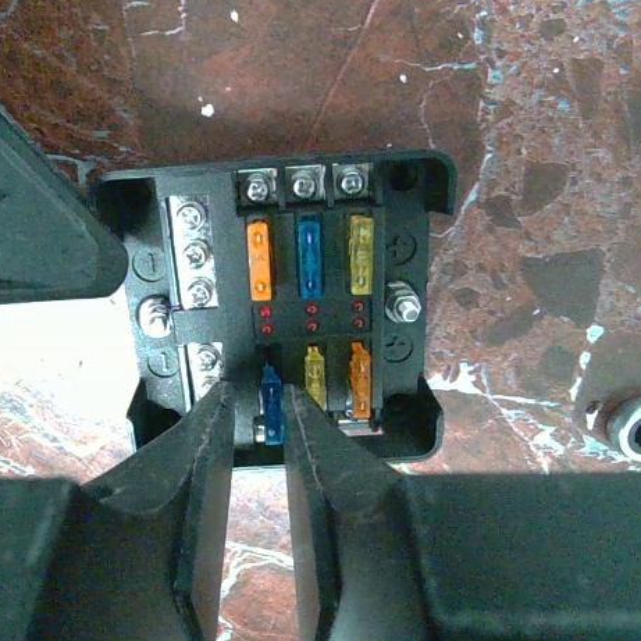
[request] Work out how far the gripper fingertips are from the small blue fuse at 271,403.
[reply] Approximately 9 millimetres.
